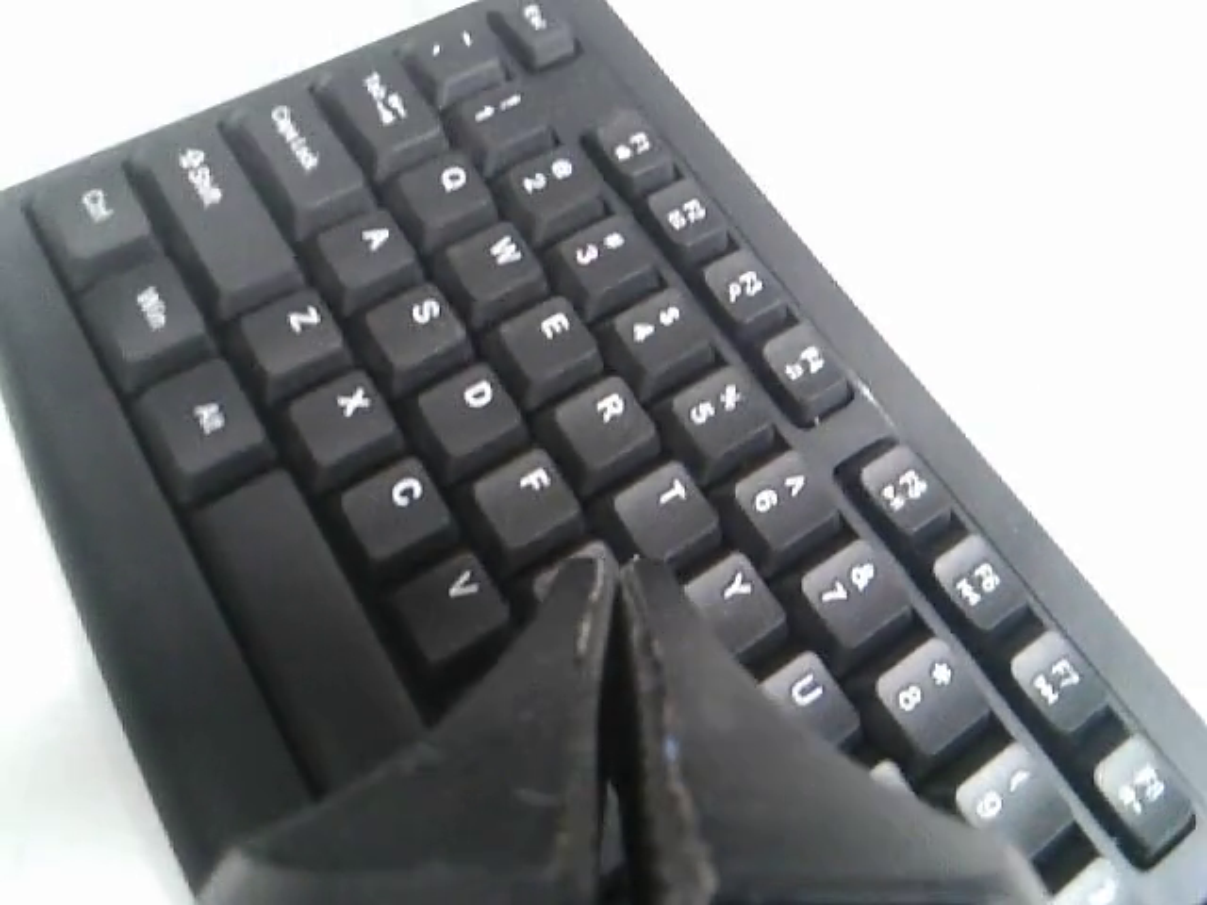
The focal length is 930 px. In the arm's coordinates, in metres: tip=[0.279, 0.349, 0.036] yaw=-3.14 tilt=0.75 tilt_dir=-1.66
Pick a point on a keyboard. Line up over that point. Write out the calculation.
Keyboard: at (438, 319)
Where the gripper would land: (594, 696)
Offset right in the picture ≈ -0.029 m
Offset up in the picture ≈ 0.065 m
Picture right, in the arm's axes = (cos(yaw), sin(yaw)) = (cos(-3.14), sin(-3.14)) = (-1.000, -0.002)
Picture up, in the arm's axes = (-sin(yaw), cos(yaw)) = (0.002, -1.000)
Move = offset right × picture right + offset up × picture up = -0.029 × (-1.000, -0.002) + 0.065 × (0.002, -1.000) = (0.029, -0.065) m
Target = tip + move = (0.279, 0.349) + (0.029, -0.065) = (0.308, 0.284) m
Length of the move = √(0.029² + (-0.065)²) = 0.071 m
Already lined up (within 0.02 m)? 0.071 ≥ 0.02, so no
